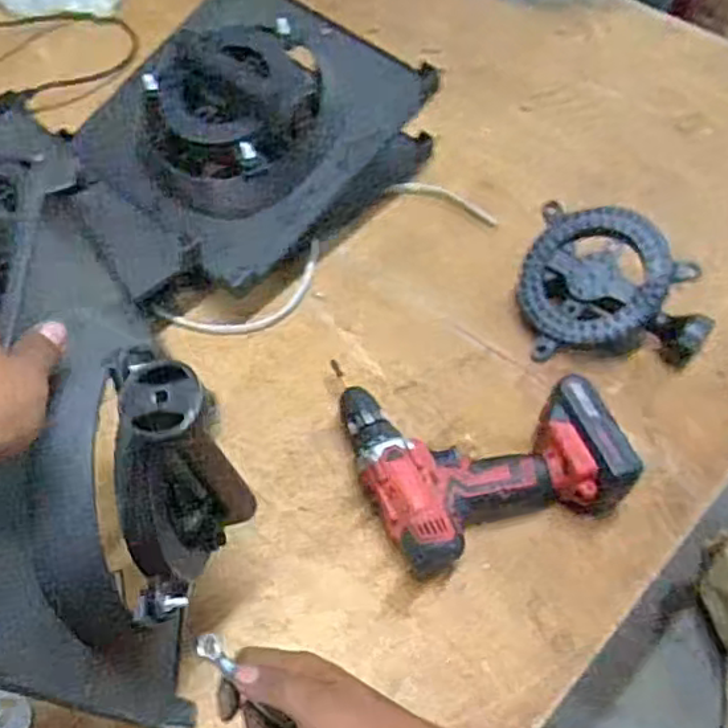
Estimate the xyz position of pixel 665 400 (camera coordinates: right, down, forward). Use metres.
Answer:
(0.286, 0.043, 0.775)

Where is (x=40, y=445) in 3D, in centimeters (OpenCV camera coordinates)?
(-17.4, 4.4, 38.4)

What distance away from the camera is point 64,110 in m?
0.963

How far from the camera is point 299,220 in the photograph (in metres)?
0.790

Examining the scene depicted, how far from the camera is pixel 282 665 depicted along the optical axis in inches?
17.11

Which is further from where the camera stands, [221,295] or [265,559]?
[221,295]

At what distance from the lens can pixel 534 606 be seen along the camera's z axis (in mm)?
626

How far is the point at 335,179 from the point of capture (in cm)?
79.8

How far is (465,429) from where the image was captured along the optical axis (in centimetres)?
74.2

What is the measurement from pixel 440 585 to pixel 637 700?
37.43 inches

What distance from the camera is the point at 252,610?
60.7 centimetres

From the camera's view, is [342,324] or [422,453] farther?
[342,324]

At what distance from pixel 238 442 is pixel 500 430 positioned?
250 mm

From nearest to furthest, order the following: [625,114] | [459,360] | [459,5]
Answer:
[459,360] < [625,114] < [459,5]

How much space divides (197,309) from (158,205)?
107 mm

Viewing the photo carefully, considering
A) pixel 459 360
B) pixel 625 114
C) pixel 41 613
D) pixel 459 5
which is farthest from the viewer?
pixel 459 5

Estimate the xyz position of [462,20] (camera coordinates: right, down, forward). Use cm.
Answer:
(12.2, -45.1, 114.3)

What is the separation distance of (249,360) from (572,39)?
64.0cm

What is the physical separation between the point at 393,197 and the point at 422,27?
35.8 centimetres

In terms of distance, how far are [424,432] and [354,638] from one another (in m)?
0.221

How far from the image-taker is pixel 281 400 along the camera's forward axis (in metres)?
0.743

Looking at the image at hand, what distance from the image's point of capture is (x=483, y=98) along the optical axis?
105.2 cm
